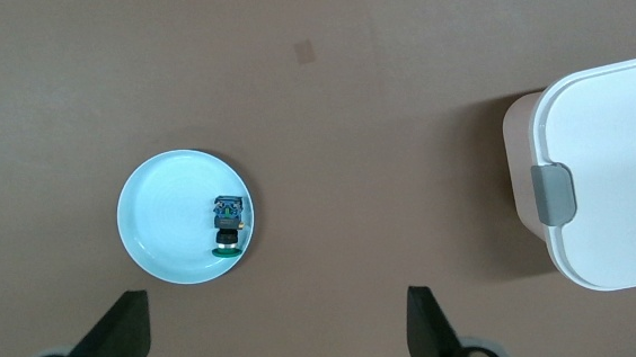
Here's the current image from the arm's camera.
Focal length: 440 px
[request] Depth estimate for the white lidded box seen at (609, 172), please. Give it in centimetres.
[reply] 44.5
[request] Which way should the end effector shift to line up with the white lidded box seen at (609, 172), left or right?
[reply] right
